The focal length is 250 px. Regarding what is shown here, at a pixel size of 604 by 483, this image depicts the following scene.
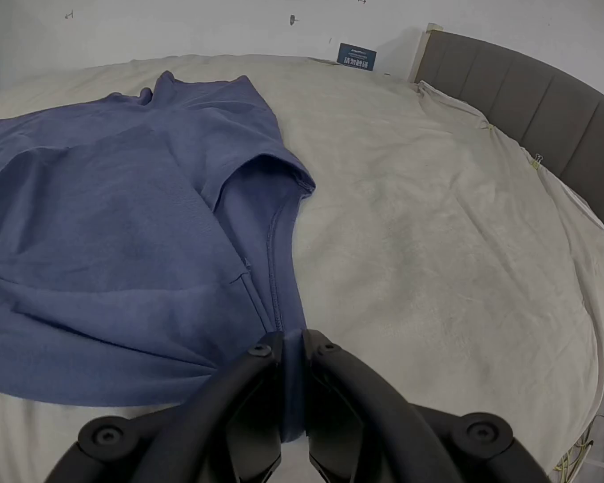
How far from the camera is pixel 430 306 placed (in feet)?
0.517

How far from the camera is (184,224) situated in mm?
150

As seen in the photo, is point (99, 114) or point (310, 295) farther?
point (99, 114)

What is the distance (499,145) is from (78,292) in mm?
751

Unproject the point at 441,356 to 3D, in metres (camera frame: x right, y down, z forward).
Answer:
(0.087, 0.073, 0.134)

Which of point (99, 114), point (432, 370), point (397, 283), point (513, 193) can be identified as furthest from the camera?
point (513, 193)

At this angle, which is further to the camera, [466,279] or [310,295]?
[466,279]

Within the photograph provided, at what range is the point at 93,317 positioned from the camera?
10.4 cm

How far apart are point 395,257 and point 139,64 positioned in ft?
2.835

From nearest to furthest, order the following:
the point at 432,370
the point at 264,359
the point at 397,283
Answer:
the point at 264,359 < the point at 432,370 < the point at 397,283

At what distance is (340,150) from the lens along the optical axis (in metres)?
0.273

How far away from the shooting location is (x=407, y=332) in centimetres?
14.3

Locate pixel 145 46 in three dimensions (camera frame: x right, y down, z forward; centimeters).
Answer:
(-62.7, -76.6, 67.0)

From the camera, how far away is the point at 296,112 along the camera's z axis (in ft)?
1.077

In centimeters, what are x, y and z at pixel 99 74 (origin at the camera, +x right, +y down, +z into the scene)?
(-56.9, -45.6, 44.5)

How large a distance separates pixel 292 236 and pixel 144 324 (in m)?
0.110

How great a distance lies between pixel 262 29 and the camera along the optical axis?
75.3cm

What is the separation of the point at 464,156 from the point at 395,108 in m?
0.182

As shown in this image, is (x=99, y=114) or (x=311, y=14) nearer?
(x=99, y=114)

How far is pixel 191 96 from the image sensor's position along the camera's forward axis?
0.290 metres

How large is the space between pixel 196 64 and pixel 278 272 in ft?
2.283

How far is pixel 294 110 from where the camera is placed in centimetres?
33.1

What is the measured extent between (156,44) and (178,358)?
1.132 meters
